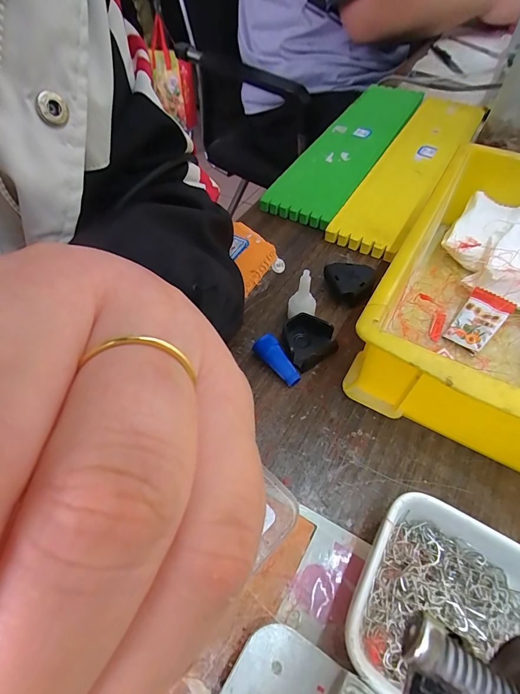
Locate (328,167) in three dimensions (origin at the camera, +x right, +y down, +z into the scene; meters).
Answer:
(0.080, -0.210, 0.413)

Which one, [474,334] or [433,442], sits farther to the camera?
[474,334]

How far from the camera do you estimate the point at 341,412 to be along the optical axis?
0.781ft

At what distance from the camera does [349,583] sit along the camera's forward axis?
18.1 cm

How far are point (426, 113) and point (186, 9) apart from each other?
579mm

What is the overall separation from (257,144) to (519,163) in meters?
0.712

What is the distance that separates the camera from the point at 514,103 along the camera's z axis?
407 millimetres

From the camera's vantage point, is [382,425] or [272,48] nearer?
[382,425]

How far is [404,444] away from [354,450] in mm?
33

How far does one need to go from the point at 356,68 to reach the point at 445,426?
0.820 meters

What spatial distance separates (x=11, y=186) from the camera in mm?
164

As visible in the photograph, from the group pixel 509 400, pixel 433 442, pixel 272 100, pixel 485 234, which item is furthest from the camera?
pixel 272 100

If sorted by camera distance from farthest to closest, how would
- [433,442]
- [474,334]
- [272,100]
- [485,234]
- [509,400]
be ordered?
[272,100] > [485,234] > [474,334] > [433,442] > [509,400]

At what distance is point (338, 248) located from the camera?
1.112 feet

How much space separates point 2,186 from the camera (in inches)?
6.51

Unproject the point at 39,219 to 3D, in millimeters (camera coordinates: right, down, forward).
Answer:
(-110, -63, 176)

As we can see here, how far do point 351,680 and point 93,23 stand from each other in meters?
0.308

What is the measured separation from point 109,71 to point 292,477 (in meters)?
0.245

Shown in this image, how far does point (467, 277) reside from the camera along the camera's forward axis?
306 mm

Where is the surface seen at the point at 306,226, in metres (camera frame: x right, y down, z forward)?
(0.047, -0.121, 0.358)

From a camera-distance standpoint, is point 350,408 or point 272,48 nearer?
point 350,408

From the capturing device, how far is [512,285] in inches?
10.44

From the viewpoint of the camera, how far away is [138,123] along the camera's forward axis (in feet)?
0.728
